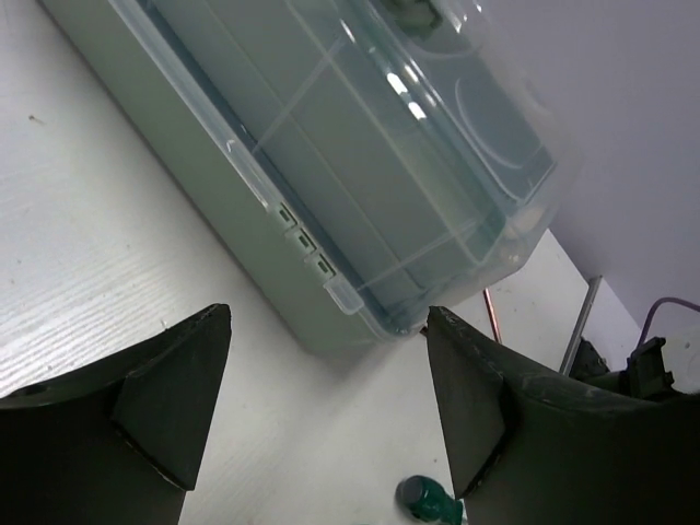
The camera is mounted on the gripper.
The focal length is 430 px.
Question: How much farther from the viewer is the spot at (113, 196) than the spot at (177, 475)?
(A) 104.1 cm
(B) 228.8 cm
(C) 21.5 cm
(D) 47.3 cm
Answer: C

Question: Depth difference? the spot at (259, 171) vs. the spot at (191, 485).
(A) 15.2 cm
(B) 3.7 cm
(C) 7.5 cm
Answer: A

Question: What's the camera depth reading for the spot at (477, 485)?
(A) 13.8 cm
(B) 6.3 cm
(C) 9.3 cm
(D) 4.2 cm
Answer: C

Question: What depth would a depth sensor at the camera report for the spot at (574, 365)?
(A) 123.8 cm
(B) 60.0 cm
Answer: B

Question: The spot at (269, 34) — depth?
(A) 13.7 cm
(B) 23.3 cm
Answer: B

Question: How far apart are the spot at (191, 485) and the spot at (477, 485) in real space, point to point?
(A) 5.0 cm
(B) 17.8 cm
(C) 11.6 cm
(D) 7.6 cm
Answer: D

